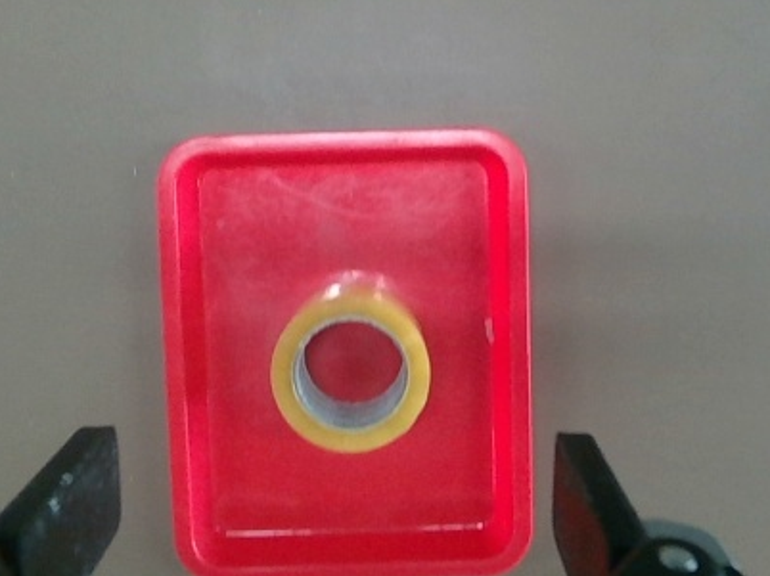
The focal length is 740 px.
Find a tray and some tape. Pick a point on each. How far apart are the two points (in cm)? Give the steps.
Tray: at (219, 274), depth ≈ 56.4 cm
Tape: at (288, 389), depth ≈ 52.0 cm
Gap in the image plane ≈ 9.5 cm
Depth gap = 56.4 - 52.0 = 4.4 cm
Total distance = sqrt(gap in the image plane^2 + depth gap^2) = sqrt(9.5^2 + 4.4^2) = 10.5 cm
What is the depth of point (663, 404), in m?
0.573
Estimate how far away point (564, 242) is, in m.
0.567
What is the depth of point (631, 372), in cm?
57.2
